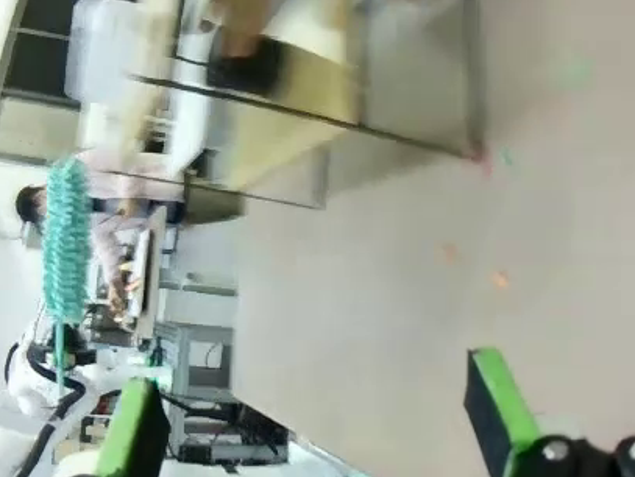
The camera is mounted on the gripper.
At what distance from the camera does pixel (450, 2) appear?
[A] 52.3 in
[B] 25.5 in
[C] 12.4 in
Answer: B
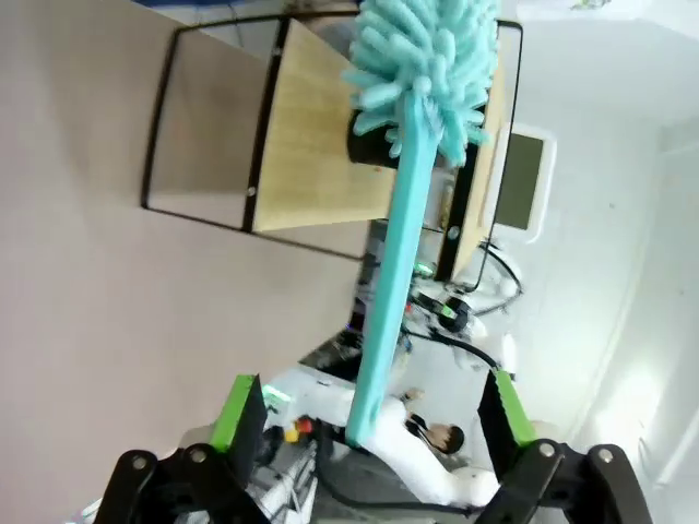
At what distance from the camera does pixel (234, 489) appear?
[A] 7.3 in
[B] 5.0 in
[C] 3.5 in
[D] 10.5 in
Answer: C
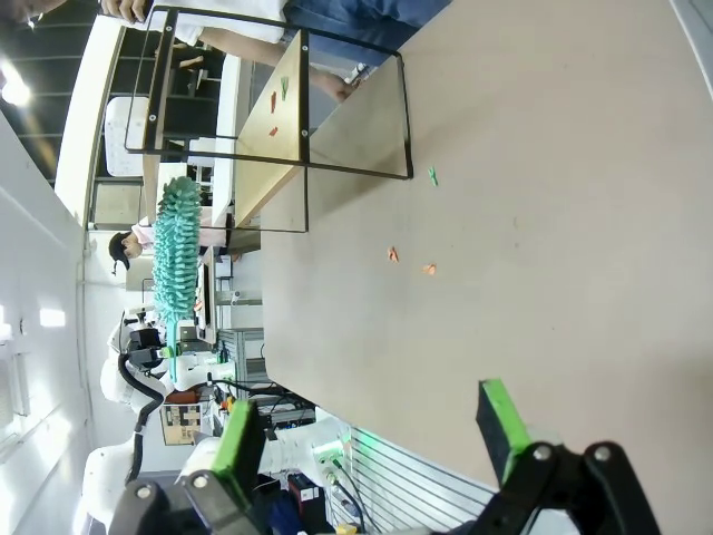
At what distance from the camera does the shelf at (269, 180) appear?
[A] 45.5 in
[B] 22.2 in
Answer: B
